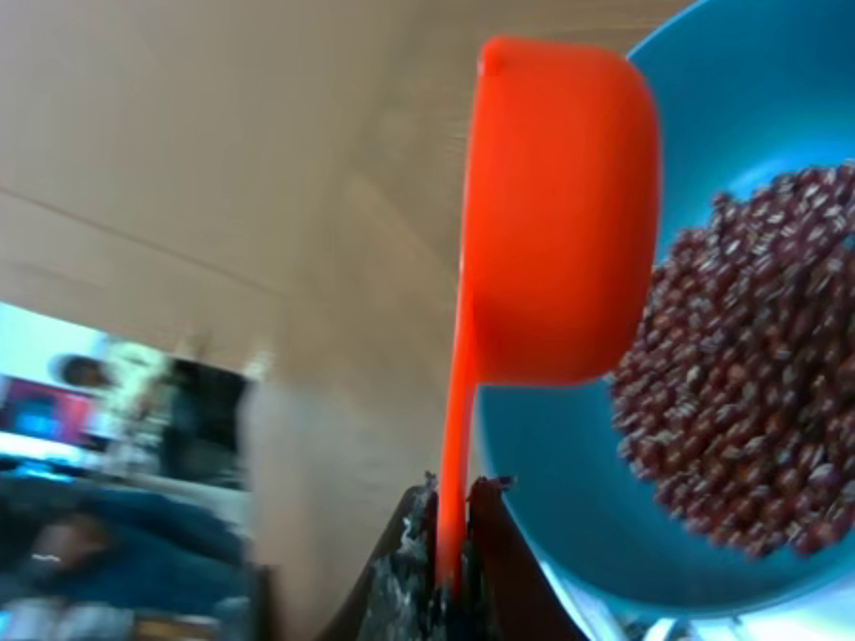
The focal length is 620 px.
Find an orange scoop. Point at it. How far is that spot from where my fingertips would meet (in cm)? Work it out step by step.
Where the fingertips would meet: at (467, 521), depth: about 9.5 cm
Orange scoop: at (563, 132), depth: about 9.4 cm
Forward = object depth - fingertip depth = 9.4 - 9.5 = -0.1 cm
Right of the fingertips: about 1.5 cm
Down from the fingertips: about -5.9 cm
Total distance = sqrt(forward^2 + right^2 + down^2) = sqrt((-0.1)^2 + 1.5^2 + (-5.9)^2) = 6.1 cm
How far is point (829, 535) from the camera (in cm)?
15.7
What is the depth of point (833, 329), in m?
0.172
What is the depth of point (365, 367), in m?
0.595
